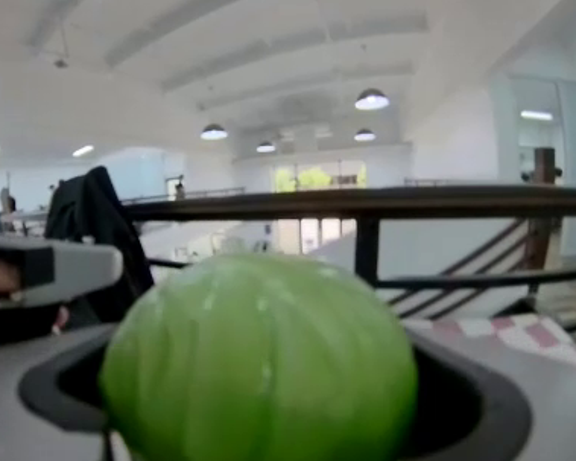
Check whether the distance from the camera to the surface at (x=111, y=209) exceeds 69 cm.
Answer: No.
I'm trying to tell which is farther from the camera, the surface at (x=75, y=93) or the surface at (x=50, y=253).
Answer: The surface at (x=75, y=93).
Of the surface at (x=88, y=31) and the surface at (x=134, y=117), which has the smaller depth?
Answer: The surface at (x=88, y=31).
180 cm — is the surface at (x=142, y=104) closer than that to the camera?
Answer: No.
